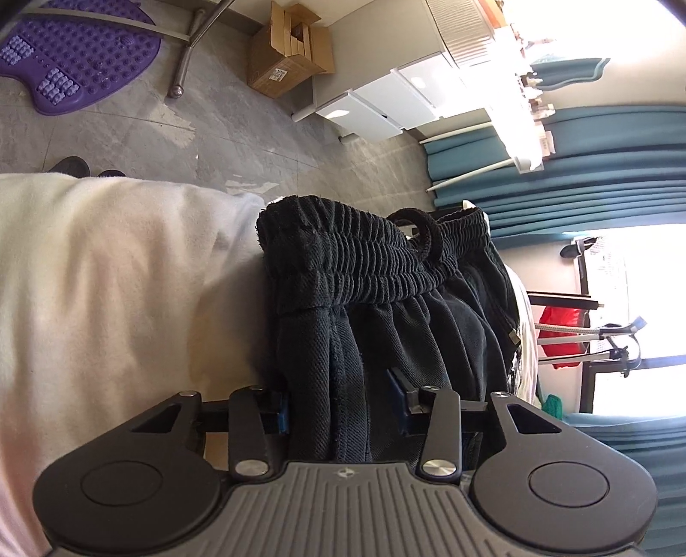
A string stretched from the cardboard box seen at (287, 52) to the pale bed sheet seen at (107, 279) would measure 1.05 meters.
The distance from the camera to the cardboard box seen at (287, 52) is 0.80 meters.
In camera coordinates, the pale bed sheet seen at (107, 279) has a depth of 0.11 meters.
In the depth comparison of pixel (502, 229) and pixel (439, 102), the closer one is pixel (439, 102).
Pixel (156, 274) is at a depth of 0.13 meters.
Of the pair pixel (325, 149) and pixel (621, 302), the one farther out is pixel (621, 302).
